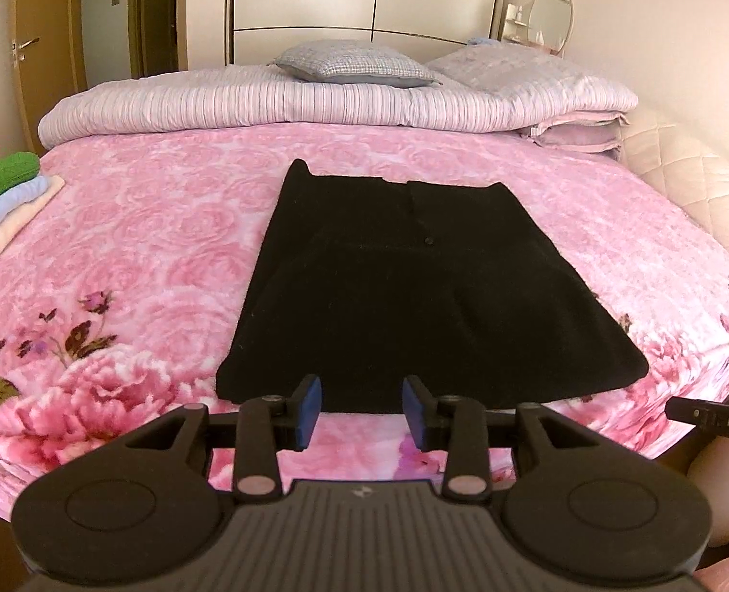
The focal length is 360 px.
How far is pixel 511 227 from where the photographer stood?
52.6cm

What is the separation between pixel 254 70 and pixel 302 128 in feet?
1.457

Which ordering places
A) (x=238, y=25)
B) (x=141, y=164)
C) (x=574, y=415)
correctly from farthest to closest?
(x=238, y=25), (x=141, y=164), (x=574, y=415)

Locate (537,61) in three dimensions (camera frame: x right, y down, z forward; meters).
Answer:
(0.646, -0.874, 1.024)

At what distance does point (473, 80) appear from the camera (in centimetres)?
108.1

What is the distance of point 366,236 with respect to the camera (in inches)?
18.39

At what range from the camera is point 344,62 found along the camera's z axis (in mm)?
850

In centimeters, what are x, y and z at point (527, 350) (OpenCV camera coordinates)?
(16.3, 5.5, 33.2)

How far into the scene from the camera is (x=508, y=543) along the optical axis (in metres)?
0.044

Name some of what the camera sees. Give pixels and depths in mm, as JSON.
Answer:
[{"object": "pillows", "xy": [360, 63], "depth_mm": 868}, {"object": "black garment", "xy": [417, 297], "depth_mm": 381}, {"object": "pink floral blanket", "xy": [143, 258], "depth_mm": 408}]

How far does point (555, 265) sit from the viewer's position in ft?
1.483

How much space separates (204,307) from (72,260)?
0.854 ft

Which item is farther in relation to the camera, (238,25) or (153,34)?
(153,34)

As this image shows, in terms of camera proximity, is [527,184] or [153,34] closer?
[527,184]

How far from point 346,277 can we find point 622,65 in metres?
1.709

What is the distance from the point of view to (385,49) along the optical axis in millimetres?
967

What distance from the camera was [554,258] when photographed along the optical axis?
1.543 feet

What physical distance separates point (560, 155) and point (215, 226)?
1.018 meters
